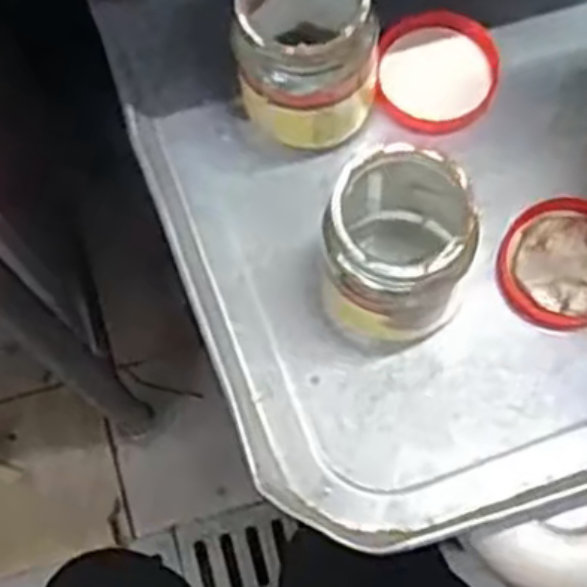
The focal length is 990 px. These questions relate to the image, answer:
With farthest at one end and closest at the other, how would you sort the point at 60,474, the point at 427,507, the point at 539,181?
the point at 60,474, the point at 539,181, the point at 427,507

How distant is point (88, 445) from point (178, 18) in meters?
0.69

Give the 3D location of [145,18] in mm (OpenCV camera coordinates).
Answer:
(-78, -144, 539)

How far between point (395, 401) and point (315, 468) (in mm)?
50

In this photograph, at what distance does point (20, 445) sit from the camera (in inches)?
44.98

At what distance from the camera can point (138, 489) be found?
111.7cm

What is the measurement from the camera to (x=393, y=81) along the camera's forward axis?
52.1 cm

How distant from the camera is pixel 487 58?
52.3 cm

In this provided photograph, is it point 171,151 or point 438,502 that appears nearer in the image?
point 438,502

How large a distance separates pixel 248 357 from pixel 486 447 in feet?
0.40

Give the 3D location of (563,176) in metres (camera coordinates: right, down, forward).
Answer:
(0.137, -0.059, 0.503)

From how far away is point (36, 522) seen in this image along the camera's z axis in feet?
3.68

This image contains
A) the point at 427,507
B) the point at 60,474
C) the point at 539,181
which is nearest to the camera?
the point at 427,507

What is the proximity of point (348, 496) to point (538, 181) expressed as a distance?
18.6 cm

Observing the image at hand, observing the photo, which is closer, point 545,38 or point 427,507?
point 427,507

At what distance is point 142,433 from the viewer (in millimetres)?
1129

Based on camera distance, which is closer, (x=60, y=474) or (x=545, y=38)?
(x=545, y=38)

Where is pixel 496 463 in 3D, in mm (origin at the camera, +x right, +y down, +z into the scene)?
(96, 80, 461)

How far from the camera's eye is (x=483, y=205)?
50.1 cm

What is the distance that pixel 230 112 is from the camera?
52.6 centimetres

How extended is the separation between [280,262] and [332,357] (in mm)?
57

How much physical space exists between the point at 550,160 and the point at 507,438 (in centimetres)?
14.5

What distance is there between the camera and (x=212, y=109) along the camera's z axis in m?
0.53
